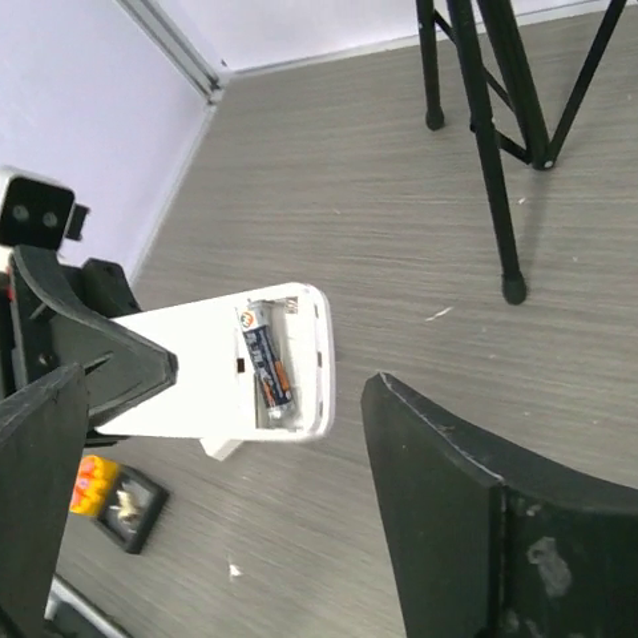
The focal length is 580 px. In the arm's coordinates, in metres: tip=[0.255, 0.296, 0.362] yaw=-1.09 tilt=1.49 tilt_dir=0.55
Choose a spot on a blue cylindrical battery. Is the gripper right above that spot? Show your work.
Blue cylindrical battery: pixel (273, 379)
Spot straight below the gripper: (545, 576)
Gap right in the picture ≈ -0.012 m
Gap up in the picture ≈ 0.022 m
Picture right, in the arm's axes = (cos(yaw), sin(yaw)) = (cos(-1.09), sin(-1.09)) = (0.462, -0.887)
Picture up, in the arm's axes = (-sin(yaw), cos(yaw)) = (0.887, 0.462)
Move = gap right × picture right + gap up × picture up = -0.012 × (0.462, -0.887) + 0.022 × (0.887, 0.462) = (0.014, 0.021) m
New position = tip + move = (0.255, 0.296) + (0.014, 0.021) = (0.269, 0.317) m
Distance to move = √(0.014² + 0.021²) = 0.025 m
Lined up (within 0.02 m)? 0.025 ≥ 0.02, so no
